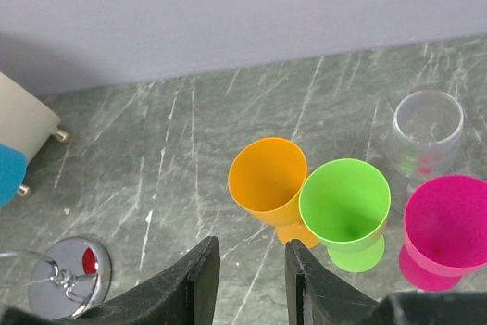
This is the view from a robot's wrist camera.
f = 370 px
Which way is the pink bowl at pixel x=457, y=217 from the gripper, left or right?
right
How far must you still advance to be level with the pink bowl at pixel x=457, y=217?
about 12.6 cm
